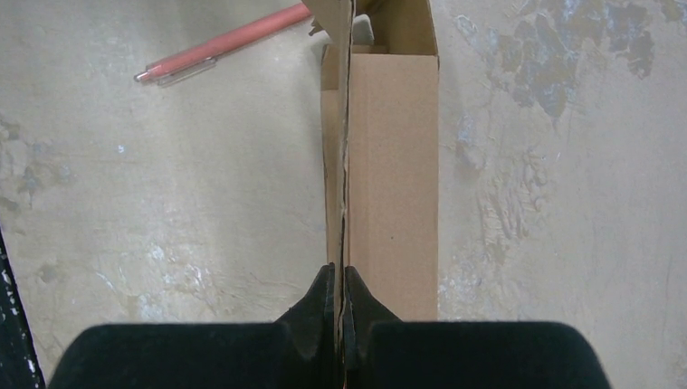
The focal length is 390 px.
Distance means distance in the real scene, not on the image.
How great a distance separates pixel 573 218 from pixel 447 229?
0.359 feet

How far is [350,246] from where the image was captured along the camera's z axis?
21.7cm

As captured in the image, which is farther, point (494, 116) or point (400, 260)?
point (494, 116)

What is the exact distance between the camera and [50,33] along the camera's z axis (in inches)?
10.93

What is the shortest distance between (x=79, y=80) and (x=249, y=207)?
0.500 ft

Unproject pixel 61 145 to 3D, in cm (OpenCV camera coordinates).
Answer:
(-20.6, -3.6, 28.4)

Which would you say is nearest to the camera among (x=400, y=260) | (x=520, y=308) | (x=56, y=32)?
(x=400, y=260)

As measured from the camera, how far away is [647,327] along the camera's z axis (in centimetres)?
34.1

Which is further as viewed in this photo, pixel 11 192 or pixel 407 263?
pixel 11 192

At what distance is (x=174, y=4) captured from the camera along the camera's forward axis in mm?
284

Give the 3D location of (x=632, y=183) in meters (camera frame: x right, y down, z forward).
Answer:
(0.245, -0.010, 0.329)

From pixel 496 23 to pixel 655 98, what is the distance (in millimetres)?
153

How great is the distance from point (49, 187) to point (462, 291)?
32.7cm

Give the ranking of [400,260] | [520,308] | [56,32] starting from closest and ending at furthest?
[400,260]
[56,32]
[520,308]

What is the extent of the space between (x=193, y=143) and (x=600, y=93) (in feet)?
1.080

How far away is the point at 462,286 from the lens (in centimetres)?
32.2

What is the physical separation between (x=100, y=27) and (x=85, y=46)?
0.018 meters

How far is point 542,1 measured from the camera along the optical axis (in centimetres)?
31.0

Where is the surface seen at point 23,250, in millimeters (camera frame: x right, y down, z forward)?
(-236, 41, 287)

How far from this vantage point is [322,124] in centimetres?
30.0

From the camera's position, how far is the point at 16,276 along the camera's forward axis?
0.288 metres

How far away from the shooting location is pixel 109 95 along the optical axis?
11.21 inches

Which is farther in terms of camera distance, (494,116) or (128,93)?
(494,116)
